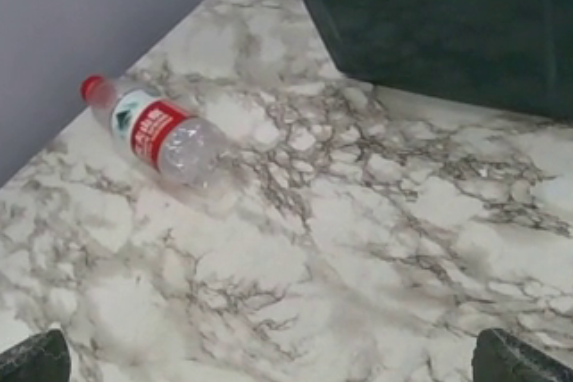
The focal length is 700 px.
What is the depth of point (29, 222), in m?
0.714
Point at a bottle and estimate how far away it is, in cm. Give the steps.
Position in the image: (172, 140)
Edges: (133, 152), (164, 98)
Size in the image = √((164 - 133)² + (152 - 98)²) = 62 px
Actual size ≈ 5.8 cm
Distance = focal length × actual size / size in the image = 700 × 5.8 / 62 = 65.5 cm
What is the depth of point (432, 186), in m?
0.558
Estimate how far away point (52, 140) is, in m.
0.830
